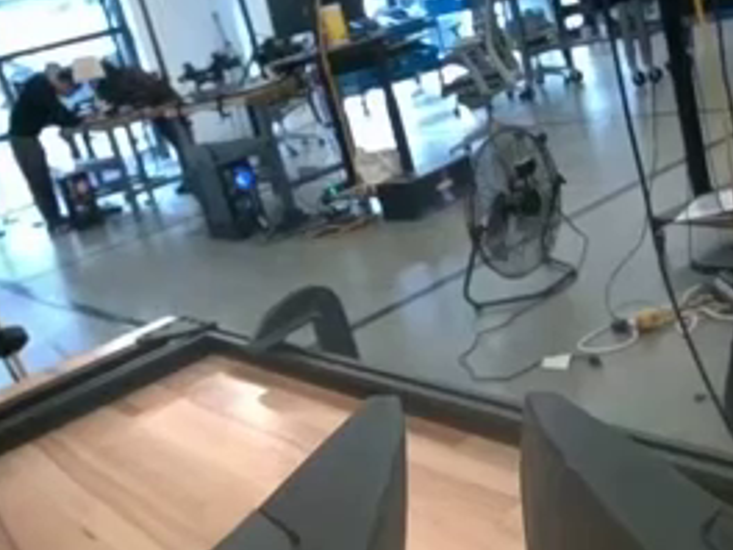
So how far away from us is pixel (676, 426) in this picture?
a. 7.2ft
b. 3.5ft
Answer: a
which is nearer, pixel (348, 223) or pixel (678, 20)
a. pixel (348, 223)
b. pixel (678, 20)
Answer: b
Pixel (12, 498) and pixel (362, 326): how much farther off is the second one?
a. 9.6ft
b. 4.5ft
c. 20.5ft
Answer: a
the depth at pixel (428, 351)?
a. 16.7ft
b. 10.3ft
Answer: b
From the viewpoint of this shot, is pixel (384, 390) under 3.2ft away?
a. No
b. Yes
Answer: b
